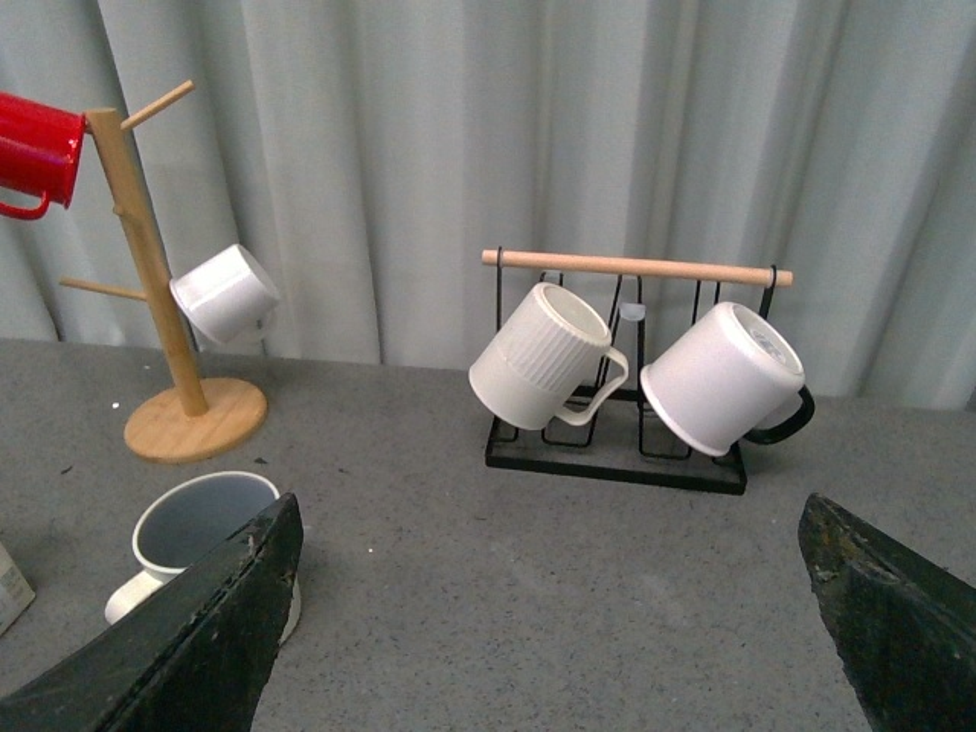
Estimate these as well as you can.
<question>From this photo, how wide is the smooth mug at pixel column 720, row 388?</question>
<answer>10.8 cm.</answer>
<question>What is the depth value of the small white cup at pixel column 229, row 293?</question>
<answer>52.3 cm.</answer>
